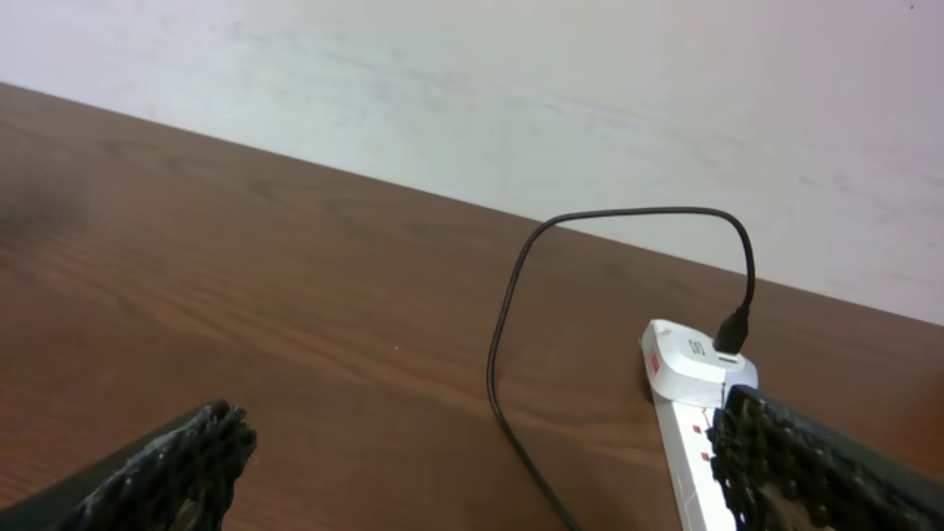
How far do I need to slide sideways to line up with the power strip at (676, 421) (cm)? Format: JSON Positive means right.
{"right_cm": 14.1}
How far must you still advance to be level with the power strip at (676, 421) (cm)? Format: JSON
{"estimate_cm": 18.0}
